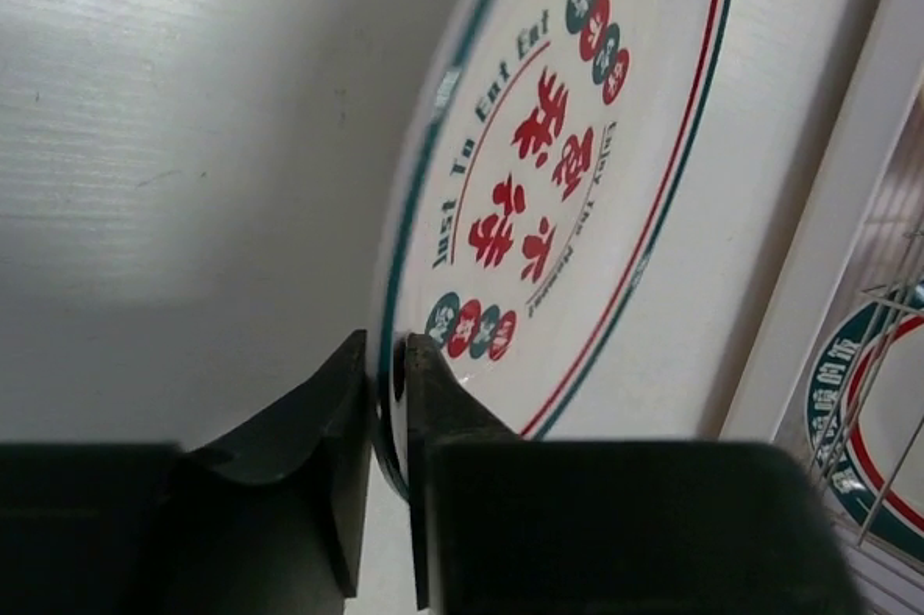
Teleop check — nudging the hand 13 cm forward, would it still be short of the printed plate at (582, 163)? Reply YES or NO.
NO
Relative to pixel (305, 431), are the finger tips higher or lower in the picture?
higher
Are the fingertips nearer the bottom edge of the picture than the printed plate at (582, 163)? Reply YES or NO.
YES
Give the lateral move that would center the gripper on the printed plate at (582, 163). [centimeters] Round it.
right: 7
